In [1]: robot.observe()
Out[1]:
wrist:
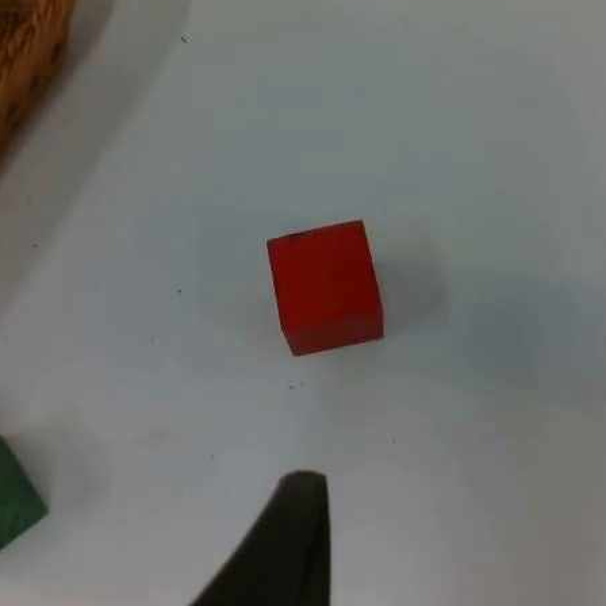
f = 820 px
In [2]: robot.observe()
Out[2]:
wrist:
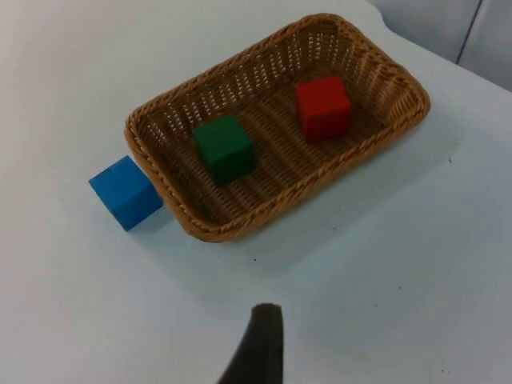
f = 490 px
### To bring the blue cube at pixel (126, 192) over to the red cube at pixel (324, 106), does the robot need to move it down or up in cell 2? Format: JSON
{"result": "up"}

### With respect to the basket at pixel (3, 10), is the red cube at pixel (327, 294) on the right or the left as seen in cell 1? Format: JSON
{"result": "right"}

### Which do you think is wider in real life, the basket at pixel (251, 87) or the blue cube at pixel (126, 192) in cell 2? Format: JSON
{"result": "basket"}

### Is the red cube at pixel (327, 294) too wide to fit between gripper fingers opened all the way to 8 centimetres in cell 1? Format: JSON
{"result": false}

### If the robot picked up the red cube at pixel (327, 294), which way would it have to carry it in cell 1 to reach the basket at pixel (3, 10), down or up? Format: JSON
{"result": "up"}

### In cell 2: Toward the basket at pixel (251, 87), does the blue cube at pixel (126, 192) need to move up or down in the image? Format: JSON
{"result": "up"}

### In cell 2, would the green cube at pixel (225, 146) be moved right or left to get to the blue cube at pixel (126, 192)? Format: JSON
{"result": "left"}

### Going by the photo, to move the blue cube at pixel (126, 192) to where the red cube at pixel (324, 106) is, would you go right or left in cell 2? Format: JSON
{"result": "right"}

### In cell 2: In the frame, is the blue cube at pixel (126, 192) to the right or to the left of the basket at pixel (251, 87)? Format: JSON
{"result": "left"}

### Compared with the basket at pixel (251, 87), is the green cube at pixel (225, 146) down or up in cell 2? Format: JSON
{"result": "down"}

